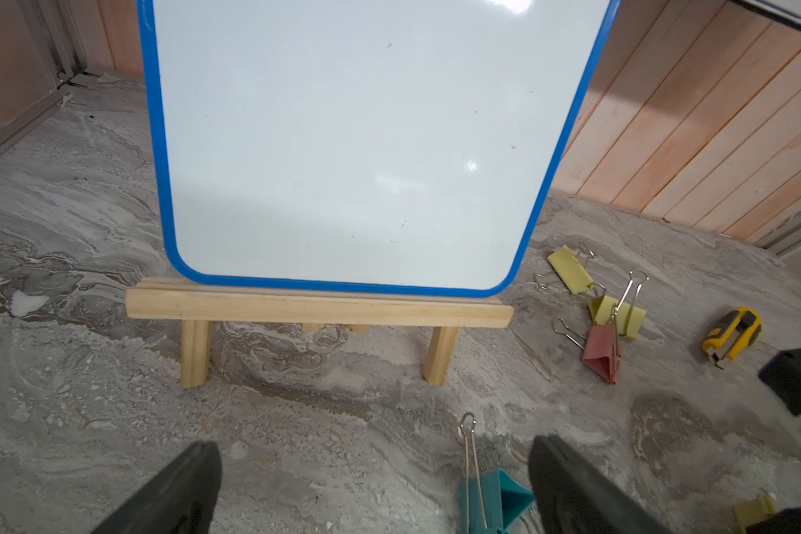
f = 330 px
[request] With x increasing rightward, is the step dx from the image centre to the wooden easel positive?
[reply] no
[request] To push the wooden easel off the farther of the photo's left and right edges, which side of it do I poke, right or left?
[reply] left
